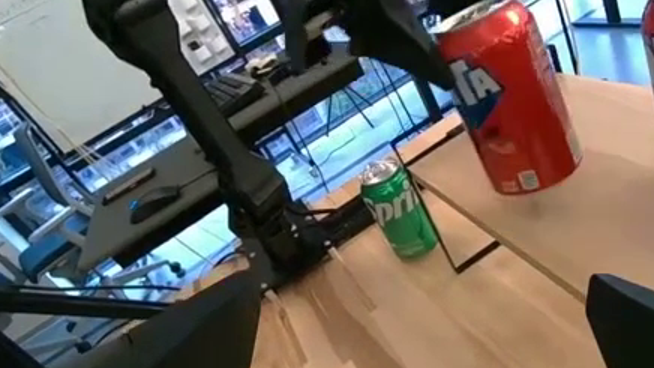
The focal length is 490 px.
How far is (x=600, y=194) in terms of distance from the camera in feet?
1.015

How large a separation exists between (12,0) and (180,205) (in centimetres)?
244.1

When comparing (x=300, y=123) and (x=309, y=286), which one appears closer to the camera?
(x=309, y=286)

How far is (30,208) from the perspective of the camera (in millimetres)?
3083

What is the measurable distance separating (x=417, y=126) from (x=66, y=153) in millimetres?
2111

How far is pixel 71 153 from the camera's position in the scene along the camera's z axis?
10.194 feet

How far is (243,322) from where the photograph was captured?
9.5 centimetres

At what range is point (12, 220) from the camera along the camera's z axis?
309.0 centimetres

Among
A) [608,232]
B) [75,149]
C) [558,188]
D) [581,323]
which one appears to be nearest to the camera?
[608,232]

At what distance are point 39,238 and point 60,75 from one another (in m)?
0.920

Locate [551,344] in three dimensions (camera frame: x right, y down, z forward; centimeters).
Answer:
(19.9, 14.2, 40.3)

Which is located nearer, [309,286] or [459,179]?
[459,179]

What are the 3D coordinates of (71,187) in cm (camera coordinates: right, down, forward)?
(-147.0, 2.3, 303.3)

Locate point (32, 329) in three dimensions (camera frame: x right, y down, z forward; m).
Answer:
(-1.772, 0.889, 3.148)

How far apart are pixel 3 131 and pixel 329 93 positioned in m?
2.939

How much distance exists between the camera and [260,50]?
124.94 inches

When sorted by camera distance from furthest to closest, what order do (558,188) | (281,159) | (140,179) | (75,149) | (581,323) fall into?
(281,159)
(75,149)
(140,179)
(581,323)
(558,188)

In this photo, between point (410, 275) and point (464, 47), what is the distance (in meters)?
0.366

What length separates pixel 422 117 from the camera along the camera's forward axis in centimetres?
307.4

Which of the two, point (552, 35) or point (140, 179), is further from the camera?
point (552, 35)

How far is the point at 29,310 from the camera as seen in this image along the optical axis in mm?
636

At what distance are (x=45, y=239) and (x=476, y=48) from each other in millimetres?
2933

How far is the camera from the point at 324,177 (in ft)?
10.116
